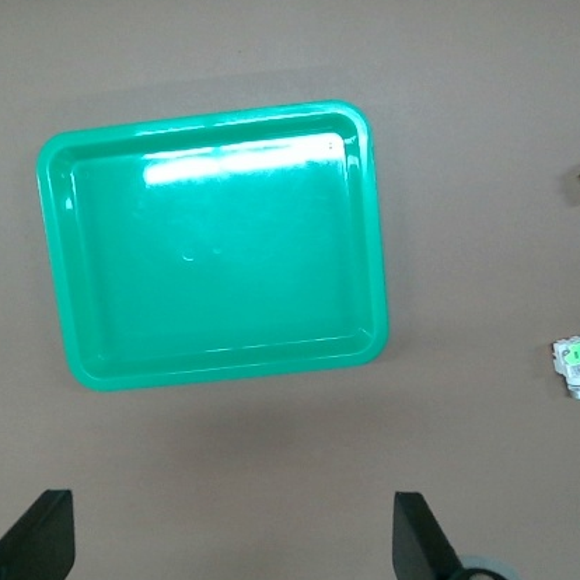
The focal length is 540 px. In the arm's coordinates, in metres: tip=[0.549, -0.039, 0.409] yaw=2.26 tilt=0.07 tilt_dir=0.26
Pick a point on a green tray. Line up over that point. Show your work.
Green tray: at (216, 254)
Spot straight below the gripper: (271, 296)
Gap right in the picture: about -0.056 m
Gap up in the picture: about 0.046 m
Picture right, in the arm's axes = (cos(yaw), sin(yaw)) = (cos(2.26), sin(2.26)) = (-0.636, 0.772)
Picture up, in the arm's axes = (-sin(yaw), cos(yaw)) = (-0.772, -0.636)
Move = gap right * picture right + gap up * picture up = -0.056 * (-0.636, 0.772) + 0.046 * (-0.772, -0.636) = (0.000, -0.072) m
New position = tip + move = (0.549, -0.039) + (0.000, -0.072) = (0.549, -0.111) m
Length of the move = sqrt(0.000^2 + (-0.072)^2) = 0.072 m
Lined up already (within 0.02 m)? 0.072 >= 0.02, so no
